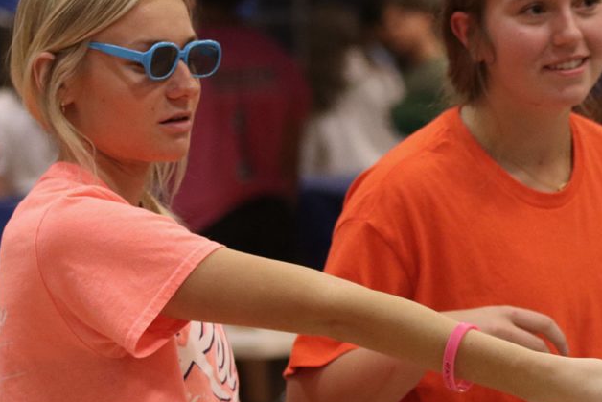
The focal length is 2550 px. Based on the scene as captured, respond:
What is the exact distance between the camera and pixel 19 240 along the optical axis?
3628 millimetres

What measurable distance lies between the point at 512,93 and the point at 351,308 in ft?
4.09

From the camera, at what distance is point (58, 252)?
354 centimetres

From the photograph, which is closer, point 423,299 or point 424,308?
point 424,308

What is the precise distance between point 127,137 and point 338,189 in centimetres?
661

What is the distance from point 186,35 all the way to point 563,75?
829 mm

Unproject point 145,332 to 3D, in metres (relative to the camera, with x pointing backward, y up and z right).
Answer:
(-3.51, -0.18, -0.21)

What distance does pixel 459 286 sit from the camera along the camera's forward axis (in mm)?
4468

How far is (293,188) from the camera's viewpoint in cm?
1123

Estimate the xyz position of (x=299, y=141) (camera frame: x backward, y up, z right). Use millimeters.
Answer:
(-11620, 271, -7)

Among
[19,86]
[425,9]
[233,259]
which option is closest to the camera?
[233,259]

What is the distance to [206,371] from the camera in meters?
4.01

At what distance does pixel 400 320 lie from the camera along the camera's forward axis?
11.5ft

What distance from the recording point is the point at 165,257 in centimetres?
349

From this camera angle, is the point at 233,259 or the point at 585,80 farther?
the point at 585,80

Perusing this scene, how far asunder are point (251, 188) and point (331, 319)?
7164mm

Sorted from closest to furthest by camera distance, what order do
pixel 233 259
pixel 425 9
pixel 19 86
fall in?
1. pixel 233 259
2. pixel 19 86
3. pixel 425 9

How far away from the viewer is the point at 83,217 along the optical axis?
3.55 metres

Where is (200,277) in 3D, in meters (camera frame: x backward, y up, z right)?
(-3.46, -0.10, -0.14)

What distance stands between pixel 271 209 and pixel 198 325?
6637 mm

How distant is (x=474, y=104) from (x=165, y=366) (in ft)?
4.22

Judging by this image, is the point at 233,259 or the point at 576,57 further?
the point at 576,57

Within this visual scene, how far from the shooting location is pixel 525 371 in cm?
349
